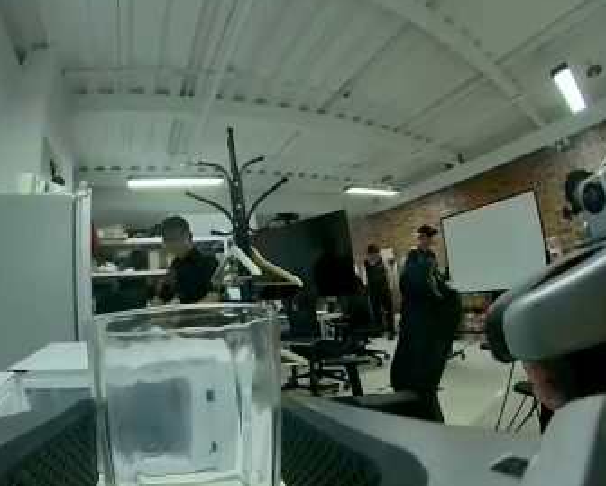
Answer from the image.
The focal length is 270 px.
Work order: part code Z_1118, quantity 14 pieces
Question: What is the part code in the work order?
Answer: Z_1118

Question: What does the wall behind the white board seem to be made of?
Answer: It seems to be made of brick.

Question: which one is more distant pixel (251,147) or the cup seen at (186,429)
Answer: pixel (251,147)

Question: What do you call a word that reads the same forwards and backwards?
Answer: A palindrome

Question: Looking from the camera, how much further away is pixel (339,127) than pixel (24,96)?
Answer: 2.24 metres

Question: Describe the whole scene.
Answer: This is an indoor workspace with a white ribbed ceiling, bright strip lights and a brick wall on the right. People in dark clothes and caps stand among office chairs, a large dark screen and a white board. A clear glass and parts of grey equipment fill the foreground.

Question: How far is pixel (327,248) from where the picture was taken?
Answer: 2.43 metres

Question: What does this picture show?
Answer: It shows a clear glass close to the camera in a workroom, with a coat rack and several people in dark clothes behind it.

